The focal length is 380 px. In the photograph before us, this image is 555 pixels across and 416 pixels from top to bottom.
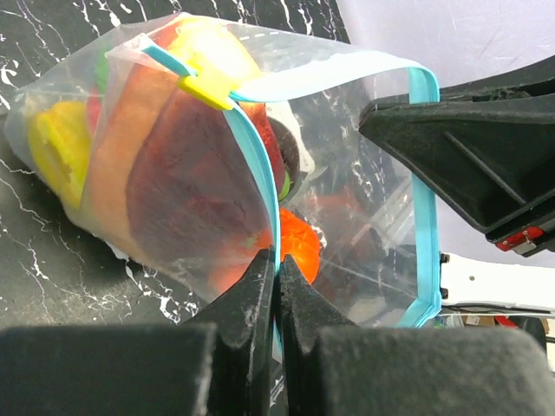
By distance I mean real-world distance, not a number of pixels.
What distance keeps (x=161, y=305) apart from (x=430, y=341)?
0.370 m

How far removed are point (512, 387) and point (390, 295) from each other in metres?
0.205

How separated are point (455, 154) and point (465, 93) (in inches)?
1.07

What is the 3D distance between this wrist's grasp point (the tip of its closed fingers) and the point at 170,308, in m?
0.262

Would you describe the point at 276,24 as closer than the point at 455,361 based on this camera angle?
No

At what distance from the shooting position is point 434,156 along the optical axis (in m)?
0.170

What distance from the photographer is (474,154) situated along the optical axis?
0.163 m

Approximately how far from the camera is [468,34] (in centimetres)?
58.7

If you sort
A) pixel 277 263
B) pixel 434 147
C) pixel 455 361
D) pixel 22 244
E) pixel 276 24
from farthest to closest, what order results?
pixel 276 24 > pixel 22 244 > pixel 434 147 > pixel 277 263 > pixel 455 361

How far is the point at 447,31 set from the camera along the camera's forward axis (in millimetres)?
604

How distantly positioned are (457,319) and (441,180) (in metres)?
0.834

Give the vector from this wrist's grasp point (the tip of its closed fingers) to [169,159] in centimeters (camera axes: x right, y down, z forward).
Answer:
(-4.5, -4.1, 0.9)

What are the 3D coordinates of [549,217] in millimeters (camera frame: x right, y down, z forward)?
(119, 4, 161)

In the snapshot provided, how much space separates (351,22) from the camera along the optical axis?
669 mm

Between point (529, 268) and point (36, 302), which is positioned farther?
point (529, 268)

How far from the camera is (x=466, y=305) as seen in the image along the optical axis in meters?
0.485

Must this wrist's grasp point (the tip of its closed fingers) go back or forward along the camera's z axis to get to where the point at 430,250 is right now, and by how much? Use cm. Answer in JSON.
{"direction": "forward", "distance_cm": 6.1}

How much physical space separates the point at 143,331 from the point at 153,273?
1.161ft

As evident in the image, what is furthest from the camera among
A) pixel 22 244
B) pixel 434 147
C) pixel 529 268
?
pixel 529 268

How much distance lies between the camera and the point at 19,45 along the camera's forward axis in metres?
0.301

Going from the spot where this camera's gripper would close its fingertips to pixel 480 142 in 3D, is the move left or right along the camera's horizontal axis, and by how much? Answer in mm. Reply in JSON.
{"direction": "right", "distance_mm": 88}

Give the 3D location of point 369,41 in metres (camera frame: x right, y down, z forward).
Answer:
(0.170, -0.306, 0.685)

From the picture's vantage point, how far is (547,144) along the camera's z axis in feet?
0.497

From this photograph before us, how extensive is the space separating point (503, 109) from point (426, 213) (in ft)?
0.222

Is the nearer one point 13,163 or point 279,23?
point 13,163

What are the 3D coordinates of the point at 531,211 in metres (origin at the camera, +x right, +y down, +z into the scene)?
(0.114, 0.001, 0.166)

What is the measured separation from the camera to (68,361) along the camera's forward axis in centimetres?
3.2
